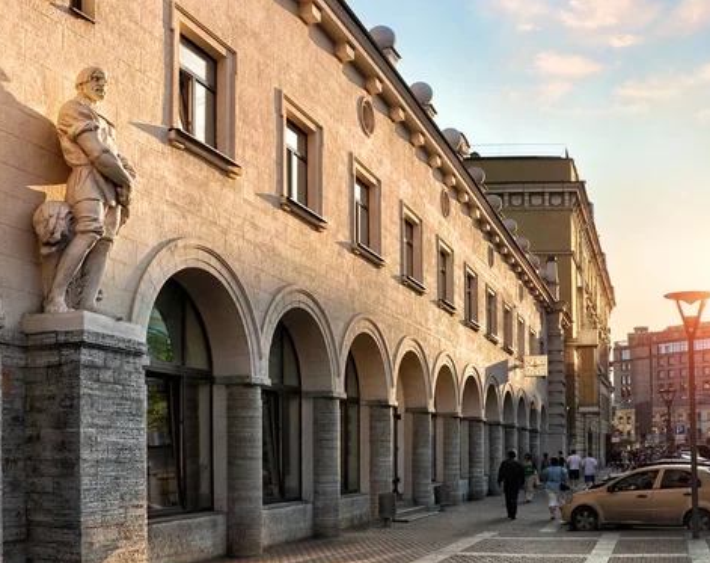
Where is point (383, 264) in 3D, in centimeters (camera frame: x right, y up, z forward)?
(62, 36, 2325)

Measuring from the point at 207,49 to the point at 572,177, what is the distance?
51456 millimetres

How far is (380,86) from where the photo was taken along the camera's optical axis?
75.6ft

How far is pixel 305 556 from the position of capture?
53.2 ft

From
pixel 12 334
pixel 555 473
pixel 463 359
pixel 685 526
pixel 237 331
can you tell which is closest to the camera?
pixel 12 334

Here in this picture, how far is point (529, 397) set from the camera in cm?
4758

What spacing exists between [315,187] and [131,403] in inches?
346

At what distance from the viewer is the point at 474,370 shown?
33.5 meters

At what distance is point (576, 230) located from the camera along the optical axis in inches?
2545

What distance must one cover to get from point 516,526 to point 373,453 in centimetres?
361

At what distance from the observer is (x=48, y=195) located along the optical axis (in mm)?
11183

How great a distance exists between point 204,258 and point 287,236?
324cm

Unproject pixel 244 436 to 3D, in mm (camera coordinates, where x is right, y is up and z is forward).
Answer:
(-1599, -2257, 15719)

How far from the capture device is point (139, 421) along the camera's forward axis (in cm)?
1152

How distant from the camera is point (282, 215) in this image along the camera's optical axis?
57.4 ft

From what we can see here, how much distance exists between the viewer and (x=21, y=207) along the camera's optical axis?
35.4 ft

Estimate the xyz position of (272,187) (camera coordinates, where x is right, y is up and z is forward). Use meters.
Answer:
(-1.31, 1.48, 17.16)

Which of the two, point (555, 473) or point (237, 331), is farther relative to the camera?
point (555, 473)

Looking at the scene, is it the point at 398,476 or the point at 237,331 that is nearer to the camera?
the point at 237,331

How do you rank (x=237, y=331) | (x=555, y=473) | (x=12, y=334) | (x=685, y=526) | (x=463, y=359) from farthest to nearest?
(x=463, y=359), (x=555, y=473), (x=685, y=526), (x=237, y=331), (x=12, y=334)

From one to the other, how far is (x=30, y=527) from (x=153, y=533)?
3069 mm

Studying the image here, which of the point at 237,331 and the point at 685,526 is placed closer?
the point at 237,331

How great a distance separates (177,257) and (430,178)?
1567 cm
